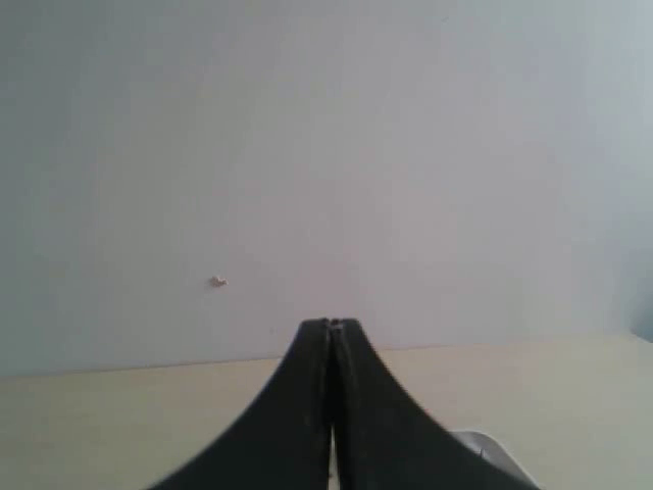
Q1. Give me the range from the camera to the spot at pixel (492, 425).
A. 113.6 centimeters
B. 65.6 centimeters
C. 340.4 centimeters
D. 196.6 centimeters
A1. B

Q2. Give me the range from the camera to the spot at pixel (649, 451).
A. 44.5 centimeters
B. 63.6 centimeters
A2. B

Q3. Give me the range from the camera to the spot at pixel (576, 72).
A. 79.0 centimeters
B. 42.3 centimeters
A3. A

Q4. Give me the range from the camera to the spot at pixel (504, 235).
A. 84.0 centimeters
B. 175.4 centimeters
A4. A

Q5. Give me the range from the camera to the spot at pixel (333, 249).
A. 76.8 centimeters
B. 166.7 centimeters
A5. A

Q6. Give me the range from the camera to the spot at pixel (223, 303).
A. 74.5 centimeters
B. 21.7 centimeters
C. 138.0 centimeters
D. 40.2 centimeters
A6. A

